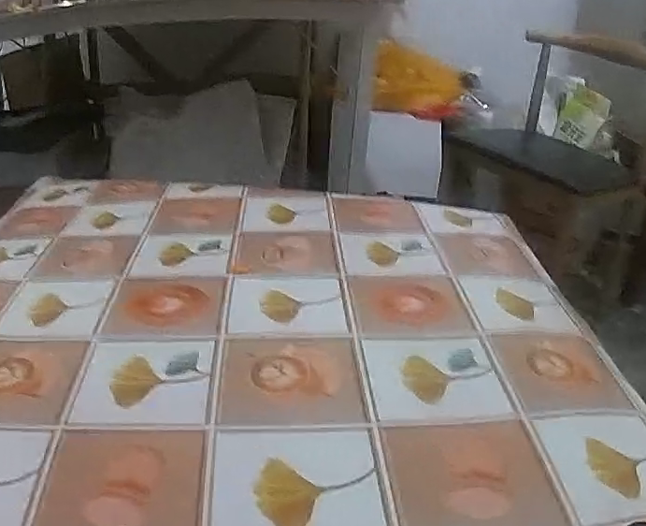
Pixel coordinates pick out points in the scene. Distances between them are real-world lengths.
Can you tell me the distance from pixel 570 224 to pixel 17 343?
1028mm

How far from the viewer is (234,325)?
0.437 m

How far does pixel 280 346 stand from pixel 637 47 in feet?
4.188

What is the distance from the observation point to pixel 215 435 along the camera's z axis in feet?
1.071

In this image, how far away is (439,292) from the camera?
49.3cm

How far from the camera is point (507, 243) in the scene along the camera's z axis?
0.597 m

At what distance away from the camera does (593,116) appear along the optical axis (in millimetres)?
1797

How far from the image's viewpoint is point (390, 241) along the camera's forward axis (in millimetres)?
584

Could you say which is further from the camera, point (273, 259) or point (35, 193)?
point (35, 193)

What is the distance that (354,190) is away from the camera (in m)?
1.145

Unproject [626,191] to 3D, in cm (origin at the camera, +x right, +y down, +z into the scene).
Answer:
(68.1, -18.9, 117.9)

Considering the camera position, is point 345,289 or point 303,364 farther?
point 345,289

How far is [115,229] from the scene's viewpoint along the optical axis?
0.593m

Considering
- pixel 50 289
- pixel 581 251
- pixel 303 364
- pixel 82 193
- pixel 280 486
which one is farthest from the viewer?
pixel 581 251

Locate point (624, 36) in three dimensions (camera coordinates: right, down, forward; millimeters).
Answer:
(1017, -852, 1729)

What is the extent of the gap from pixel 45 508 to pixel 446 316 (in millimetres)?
330

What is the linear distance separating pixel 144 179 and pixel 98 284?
1.041 m
